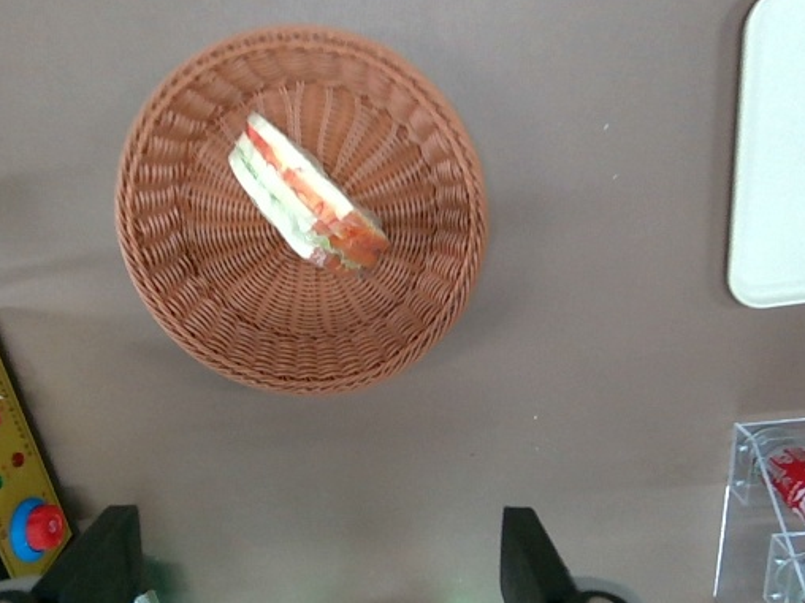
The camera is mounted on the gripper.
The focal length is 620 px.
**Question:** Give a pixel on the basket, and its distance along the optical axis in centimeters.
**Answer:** (227, 312), 55.3 centimetres

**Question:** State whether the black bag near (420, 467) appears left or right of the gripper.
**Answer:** I'd need a view that shows the black bag, and this one doesn't.

